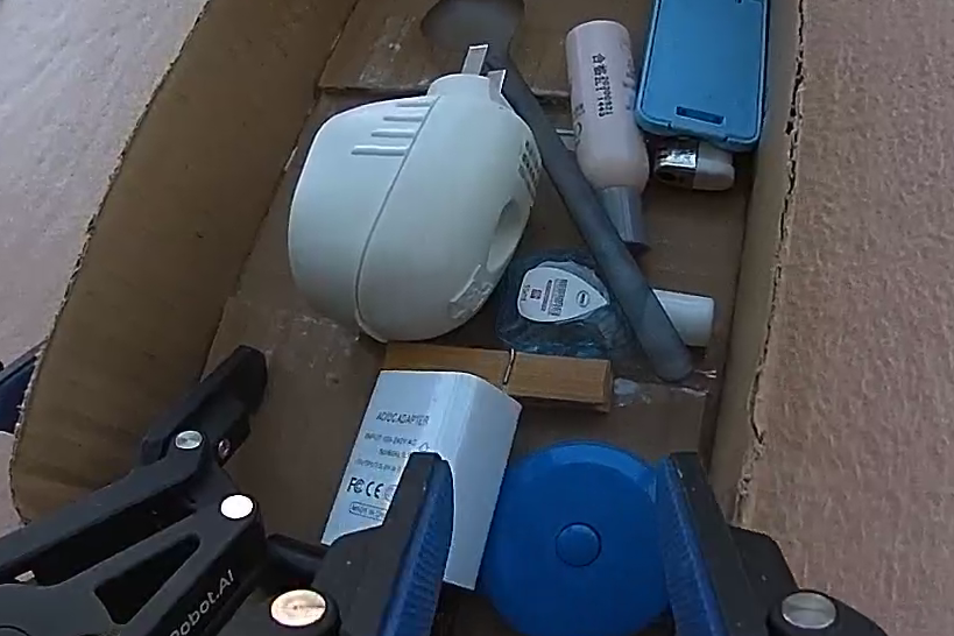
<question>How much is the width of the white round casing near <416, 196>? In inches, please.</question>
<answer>about 2.6 inches</answer>
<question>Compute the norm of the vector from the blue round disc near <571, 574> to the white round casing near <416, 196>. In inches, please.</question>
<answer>about 3.7 inches</answer>
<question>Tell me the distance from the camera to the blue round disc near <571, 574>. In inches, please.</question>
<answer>about 6.1 inches</answer>
